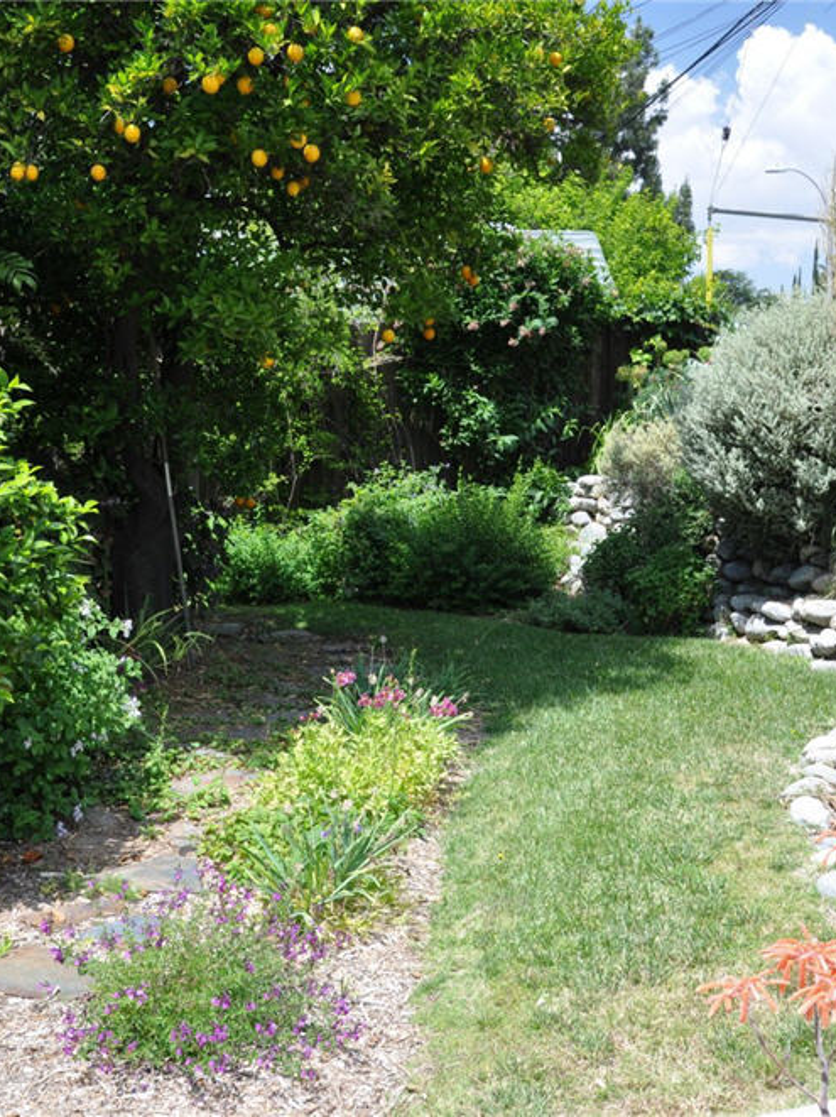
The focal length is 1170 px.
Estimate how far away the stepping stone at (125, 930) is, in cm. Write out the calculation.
Endpoints: (91, 934), (158, 924)
Actual size ≈ 22.0 cm
Size in pixels = √((158 − 91)² + (934 − 924)²) = 68 px
Distance = focal length × actual size / size in pixels = 1170 × 22.0 / 68 = 378.5 cm
